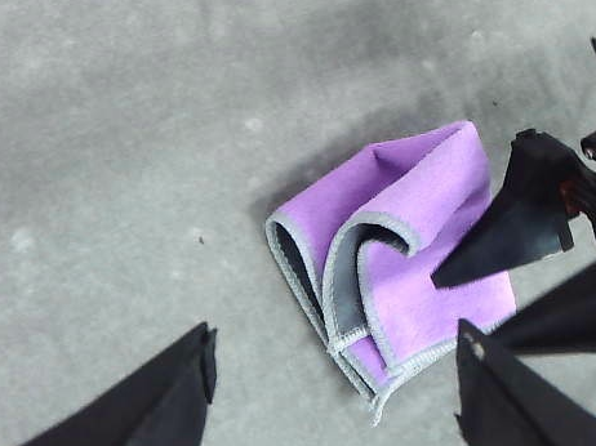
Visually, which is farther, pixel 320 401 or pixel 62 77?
pixel 320 401

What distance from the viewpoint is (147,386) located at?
0.099 metres

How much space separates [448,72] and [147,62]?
0.190m

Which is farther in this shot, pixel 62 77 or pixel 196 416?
pixel 62 77

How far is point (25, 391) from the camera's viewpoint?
0.273m

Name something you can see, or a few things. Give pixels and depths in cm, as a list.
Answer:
- cloth (401, 241): 28.0 cm

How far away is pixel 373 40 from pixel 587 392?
0.899ft

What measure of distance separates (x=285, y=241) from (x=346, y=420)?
0.105m

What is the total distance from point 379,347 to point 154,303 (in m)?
0.121

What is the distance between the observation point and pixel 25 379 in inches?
10.77

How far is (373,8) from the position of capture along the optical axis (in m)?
0.362

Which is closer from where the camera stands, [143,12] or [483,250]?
[483,250]

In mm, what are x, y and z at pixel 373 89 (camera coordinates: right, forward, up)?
(46, 355, 82)

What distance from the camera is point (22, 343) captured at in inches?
10.81

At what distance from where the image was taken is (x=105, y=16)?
0.991 ft

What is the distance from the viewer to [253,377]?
12.24 inches

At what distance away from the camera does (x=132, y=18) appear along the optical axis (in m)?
0.307

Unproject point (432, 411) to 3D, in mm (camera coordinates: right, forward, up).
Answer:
(80, 347, -111)
